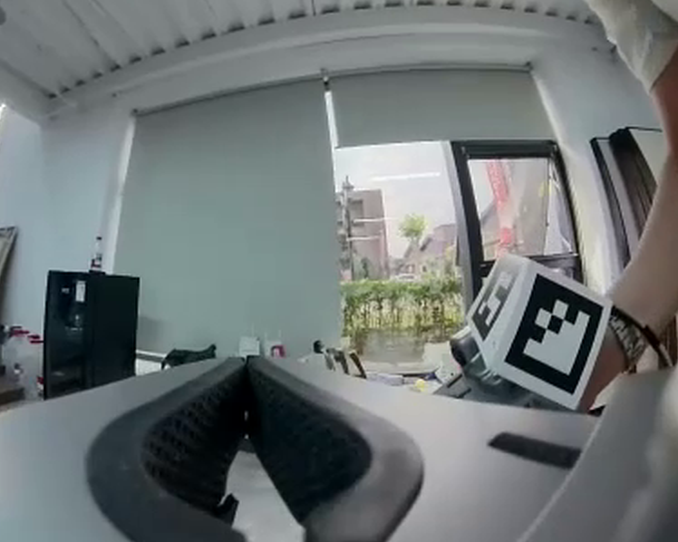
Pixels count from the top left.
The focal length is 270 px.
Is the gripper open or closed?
Closed, with its fingertips together

how far away is pixel column 185, row 231 from the camera in this shot
5.6 feet.

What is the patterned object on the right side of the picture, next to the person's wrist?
A cube with black-and-white square markers

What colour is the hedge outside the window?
The hedge is green.

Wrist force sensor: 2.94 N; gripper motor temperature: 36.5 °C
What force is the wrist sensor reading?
2.94 N

Okay, pixel column 187, row 283 versus the black cabinet at column 87, row 332: which one's closer to the camera?
The black cabinet at column 87, row 332.

